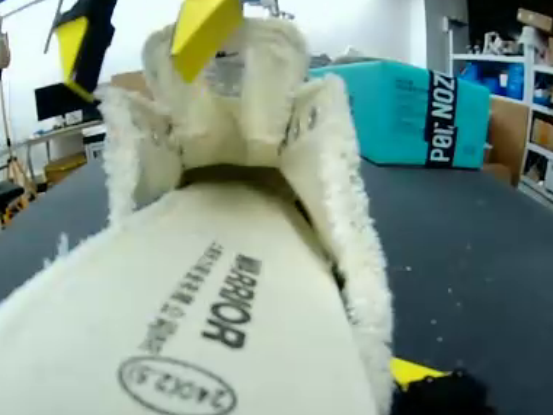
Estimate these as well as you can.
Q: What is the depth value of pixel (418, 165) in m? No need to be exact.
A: 0.42
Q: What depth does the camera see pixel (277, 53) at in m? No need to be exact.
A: 0.13
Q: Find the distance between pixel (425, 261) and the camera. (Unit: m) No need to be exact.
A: 0.18
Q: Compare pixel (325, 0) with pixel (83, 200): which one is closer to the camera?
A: pixel (83, 200)
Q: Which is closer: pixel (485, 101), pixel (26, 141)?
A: pixel (485, 101)
